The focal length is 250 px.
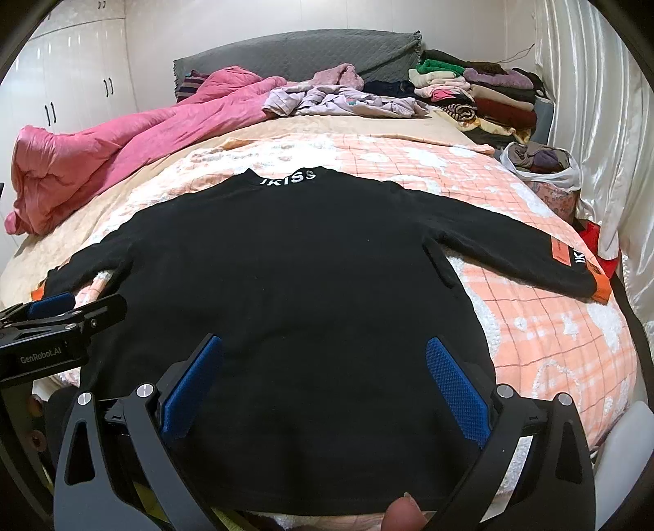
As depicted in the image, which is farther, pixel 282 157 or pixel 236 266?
pixel 282 157

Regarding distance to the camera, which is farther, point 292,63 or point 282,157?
point 292,63

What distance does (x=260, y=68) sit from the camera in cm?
151.9

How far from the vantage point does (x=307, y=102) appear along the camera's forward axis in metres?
0.92

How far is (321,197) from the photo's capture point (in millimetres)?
355

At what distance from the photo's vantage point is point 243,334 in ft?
0.66

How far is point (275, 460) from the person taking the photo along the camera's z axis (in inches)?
5.21

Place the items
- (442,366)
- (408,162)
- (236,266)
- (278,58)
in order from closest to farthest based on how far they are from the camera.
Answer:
(442,366)
(236,266)
(408,162)
(278,58)

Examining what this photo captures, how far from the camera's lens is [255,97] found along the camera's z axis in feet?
3.10

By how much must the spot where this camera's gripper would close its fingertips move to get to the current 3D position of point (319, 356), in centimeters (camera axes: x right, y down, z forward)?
(-0.6, 3.2, 5.8)

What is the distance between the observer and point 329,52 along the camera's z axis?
4.718 ft

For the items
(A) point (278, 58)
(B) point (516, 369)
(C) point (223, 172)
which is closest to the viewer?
(B) point (516, 369)

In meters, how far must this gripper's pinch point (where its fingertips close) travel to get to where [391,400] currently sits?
0.08

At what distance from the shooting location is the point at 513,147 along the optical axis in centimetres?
110.2

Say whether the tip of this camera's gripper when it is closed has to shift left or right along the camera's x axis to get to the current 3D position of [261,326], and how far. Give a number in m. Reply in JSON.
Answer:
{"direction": "left", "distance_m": 0.056}

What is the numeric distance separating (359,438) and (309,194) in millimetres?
321

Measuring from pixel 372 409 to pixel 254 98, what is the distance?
1.24 metres

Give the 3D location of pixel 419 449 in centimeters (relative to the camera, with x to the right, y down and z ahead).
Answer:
(6.5, 12.6, 13.2)

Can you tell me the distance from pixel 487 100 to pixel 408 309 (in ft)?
5.80

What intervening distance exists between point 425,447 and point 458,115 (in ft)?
5.60

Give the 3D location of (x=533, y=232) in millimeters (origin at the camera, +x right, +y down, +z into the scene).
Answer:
(325, -56, 290)

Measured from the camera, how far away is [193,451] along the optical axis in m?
0.13

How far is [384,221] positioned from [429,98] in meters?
1.60

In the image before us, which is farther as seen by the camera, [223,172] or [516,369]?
[223,172]

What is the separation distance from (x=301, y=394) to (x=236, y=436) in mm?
60

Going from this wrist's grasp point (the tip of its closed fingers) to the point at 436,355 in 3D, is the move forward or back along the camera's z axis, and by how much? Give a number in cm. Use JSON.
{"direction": "back", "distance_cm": 2.8}

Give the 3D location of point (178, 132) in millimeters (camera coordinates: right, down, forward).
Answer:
(-590, -542, 766)
